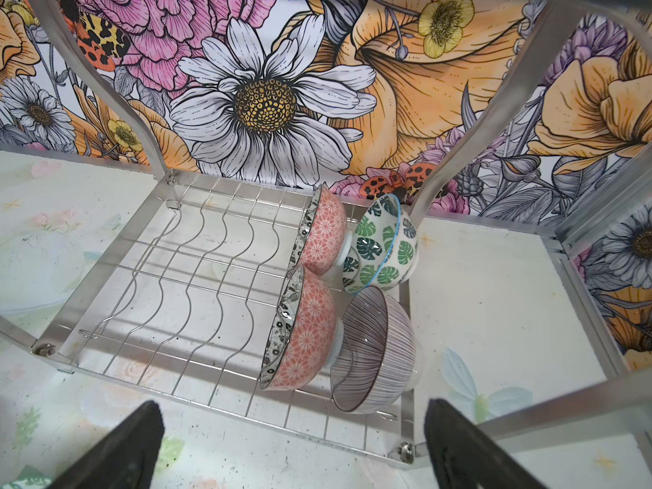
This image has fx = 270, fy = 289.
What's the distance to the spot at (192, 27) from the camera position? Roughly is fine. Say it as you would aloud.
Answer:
Thirty-seven centimetres.
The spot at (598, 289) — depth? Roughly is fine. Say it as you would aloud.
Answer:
Fifty-one centimetres.
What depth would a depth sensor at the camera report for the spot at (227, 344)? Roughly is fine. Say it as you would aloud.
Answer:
Thirty-two centimetres.
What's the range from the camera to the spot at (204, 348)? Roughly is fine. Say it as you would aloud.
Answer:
Thirty-two centimetres.
